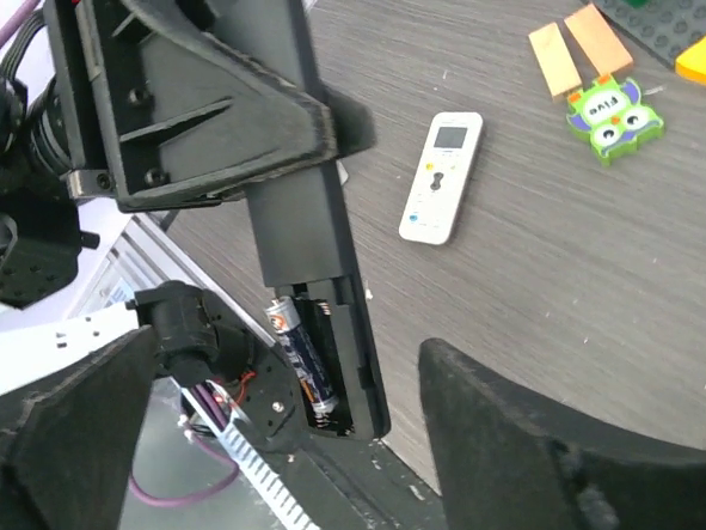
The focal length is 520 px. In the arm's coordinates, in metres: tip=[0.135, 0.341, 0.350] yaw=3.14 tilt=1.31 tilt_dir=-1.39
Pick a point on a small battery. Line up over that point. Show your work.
Small battery: at (282, 314)
Going straight down, the gripper lands at: (337, 367)
Gap right in the image ≈ -0.012 m
Gap up in the image ≈ 0.017 m
Image right, in the arm's axes = (cos(yaw), sin(yaw)) = (cos(3.14), sin(3.14)) = (-1.000, 0.002)
Image up, in the arm's axes = (-sin(yaw), cos(yaw)) = (-0.002, -1.000)
Move = gap right * image right + gap up * image up = -0.012 * (-1.000, 0.002) + 0.017 * (-0.002, -1.000) = (0.012, -0.017) m
Target = tip + move = (0.135, 0.341) + (0.012, -0.017) = (0.147, 0.324) m
Length of the move = sqrt(0.012^2 + (-0.017)^2) = 0.021 m
Already lined up (within 0.02 m)? 0.021 >= 0.02, so no
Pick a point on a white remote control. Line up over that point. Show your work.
White remote control: at (450, 142)
Going straight down, the gripper lands at: (337, 367)
Gap right in the image ≈ -0.019 m, ignoring height (the point only appears right of the landing spot because of the viewpoint)
Gap up in the image ≈ 0.268 m
Image right, in the arm's axes = (cos(yaw), sin(yaw)) = (cos(3.14), sin(3.14)) = (-1.000, 0.002)
Image up, in the arm's axes = (-sin(yaw), cos(yaw)) = (-0.002, -1.000)
Move = gap right * image right + gap up * image up = -0.019 * (-1.000, 0.002) + 0.268 * (-0.002, -1.000) = (0.018, -0.268) m
Target = tip + move = (0.135, 0.341) + (0.018, -0.268) = (0.153, 0.073) m
Length of the move = sqrt(0.018^2 + (-0.268)^2) = 0.269 m
Already lined up (within 0.02 m)? 0.269 >= 0.02, so no
